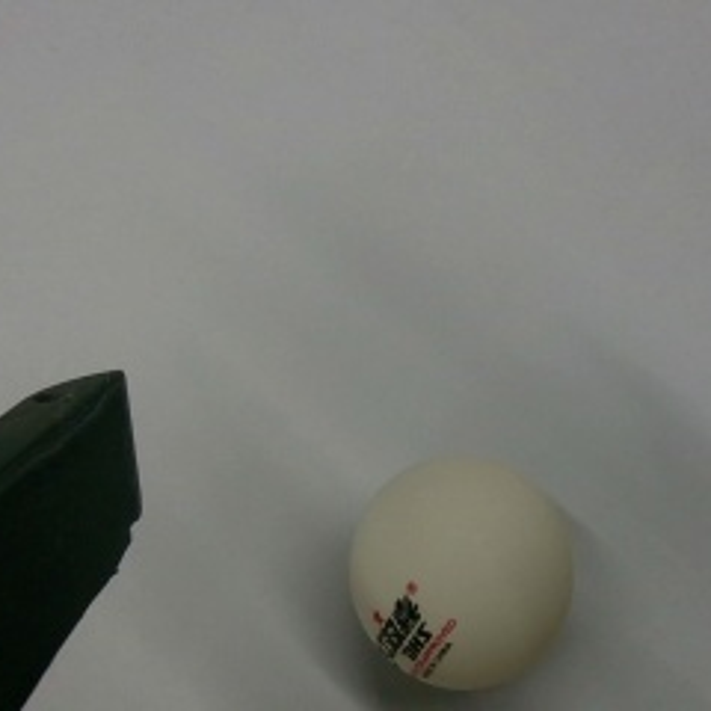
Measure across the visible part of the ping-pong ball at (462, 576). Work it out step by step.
True size ≈ 3.7 cm
Endpoints: (351, 576), (573, 576)
Size in pixels = 573 - 351 = 222 px
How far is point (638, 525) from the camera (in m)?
0.139
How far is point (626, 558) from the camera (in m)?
0.136
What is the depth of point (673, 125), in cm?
19.0
